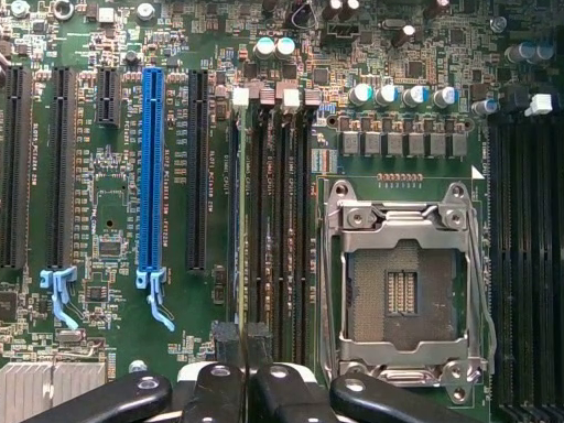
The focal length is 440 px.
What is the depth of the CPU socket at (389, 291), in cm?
21.0
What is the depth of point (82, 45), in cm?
20.2
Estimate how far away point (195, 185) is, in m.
0.196
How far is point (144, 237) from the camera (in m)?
0.192
